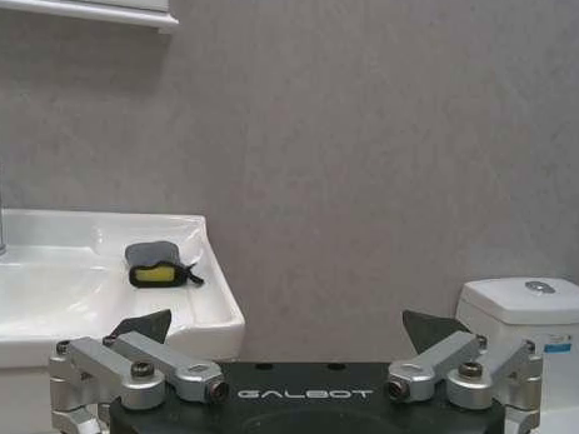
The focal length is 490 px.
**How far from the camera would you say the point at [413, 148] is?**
Approx. 1162 mm.

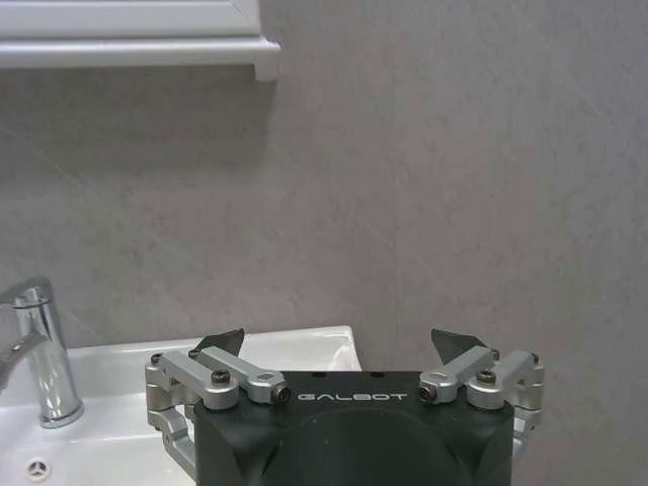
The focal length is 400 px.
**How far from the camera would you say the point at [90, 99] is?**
Approx. 524 mm.

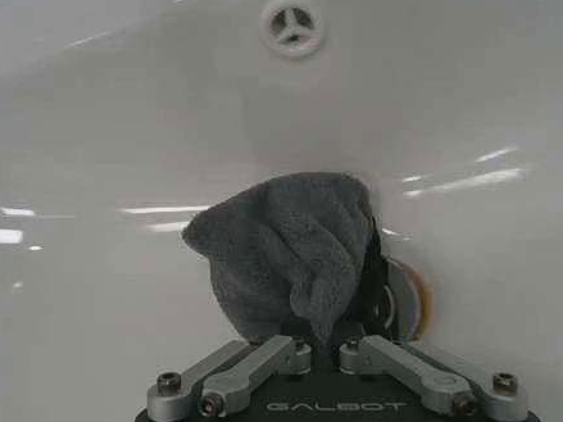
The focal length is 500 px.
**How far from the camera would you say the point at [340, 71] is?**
Approx. 230 mm.

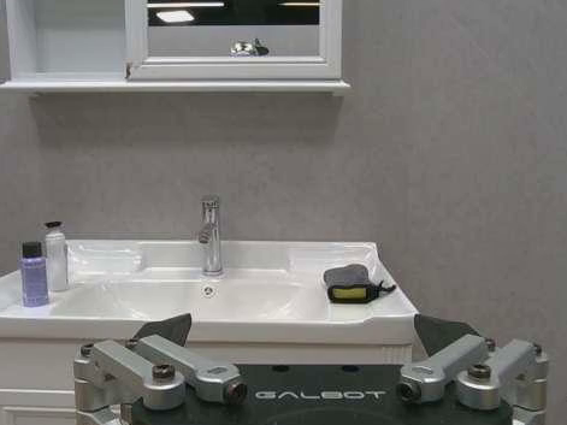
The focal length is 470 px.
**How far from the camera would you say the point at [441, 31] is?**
Approx. 1141 mm.

